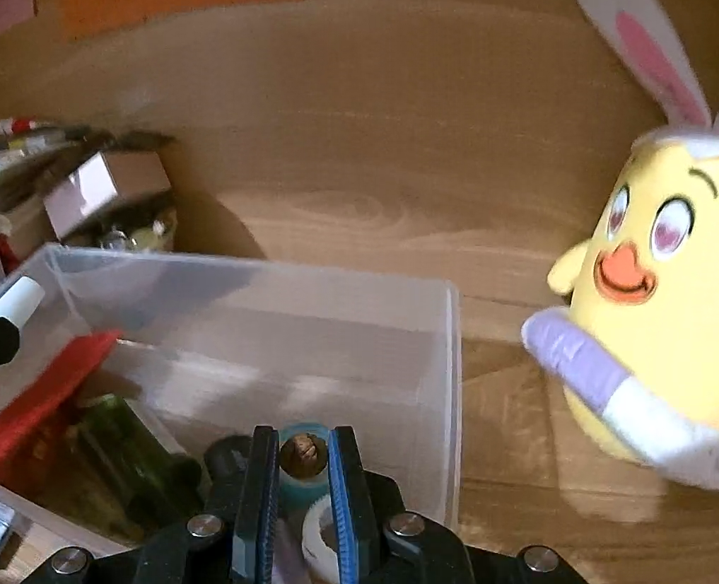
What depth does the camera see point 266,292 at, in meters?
Point 266,292 sits about 0.226 m away.
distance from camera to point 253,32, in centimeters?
I'd say 24.9 cm.
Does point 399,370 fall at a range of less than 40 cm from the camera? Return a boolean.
true
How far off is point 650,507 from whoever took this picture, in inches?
Somewhere near 7.2 in.
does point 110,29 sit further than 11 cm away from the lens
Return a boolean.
true
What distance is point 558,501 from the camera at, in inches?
Somewhere near 7.5 in.
